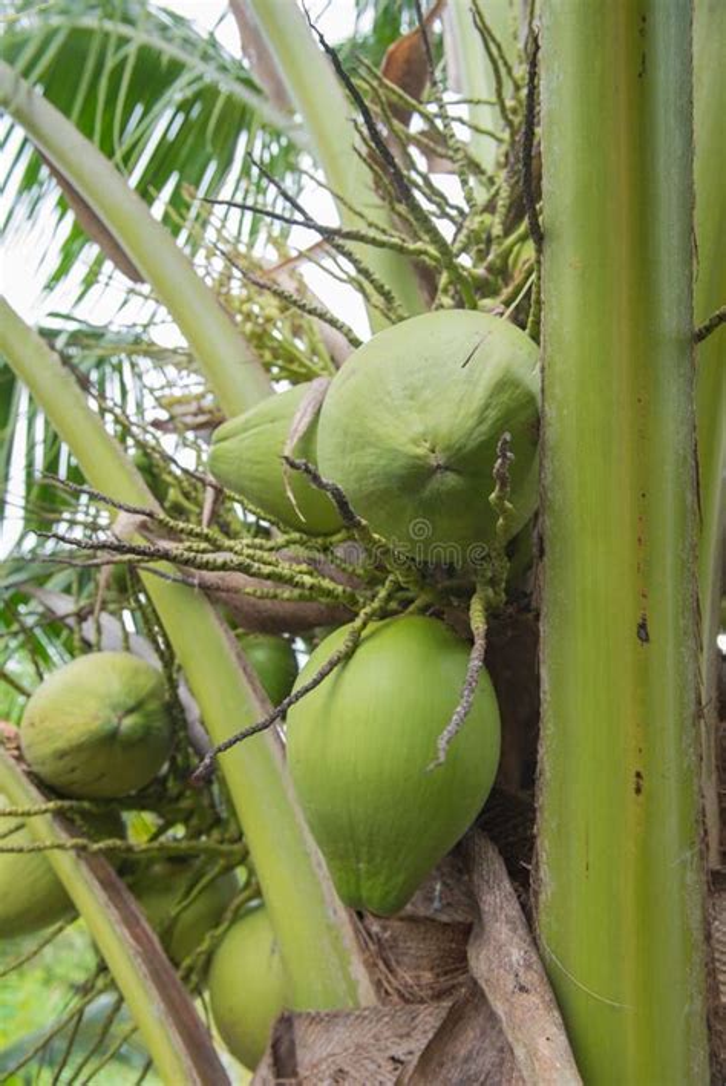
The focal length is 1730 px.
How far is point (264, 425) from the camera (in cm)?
147.0
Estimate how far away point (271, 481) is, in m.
1.457
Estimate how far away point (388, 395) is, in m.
1.257
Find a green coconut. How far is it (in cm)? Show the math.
Location: (391, 757)
Edges: (372, 910), (412, 616)
Size in pixels = sqrt((412 - 372)^2 + (910 - 616)^2) = 297 px
Physical size ≈ 22.0 cm
Distance from the camera = focal length * physical size / size in pixels = 1730 * 22.0 / 297 = 128.1 cm
